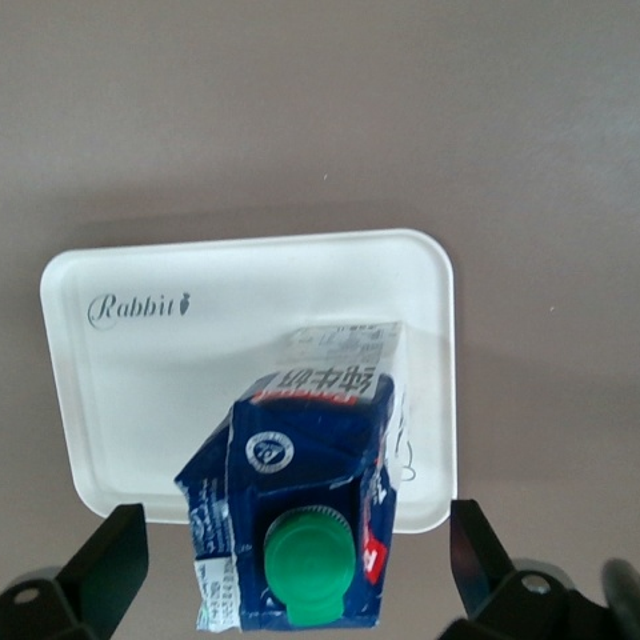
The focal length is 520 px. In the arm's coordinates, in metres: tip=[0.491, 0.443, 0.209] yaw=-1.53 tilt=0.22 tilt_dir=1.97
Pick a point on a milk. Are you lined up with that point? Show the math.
Milk: at (304, 507)
Spot straight below the gripper: (309, 488)
Error right in the image: about -0.001 m
Error up in the image: about -0.007 m
Image right, in the arm's axes = (cos(yaw), sin(yaw)) = (cos(-1.53), sin(-1.53)) = (0.041, -0.999)
Image up, in the arm's axes = (-sin(yaw), cos(yaw)) = (0.999, 0.041)
Move = error right * image right + error up * image up = -0.001 * (0.041, -0.999) + (-0.007) * (0.999, 0.041) = (-0.007, 0.001) m
Goal = tip + move = (0.491, 0.443) + (-0.007, 0.001) = (0.484, 0.444) m
Length of the move = sqrt((-0.007)^2 + 0.001^2) = 0.007 m
Lined up (within 0.02 m)? 0.007 < 0.02, so yes
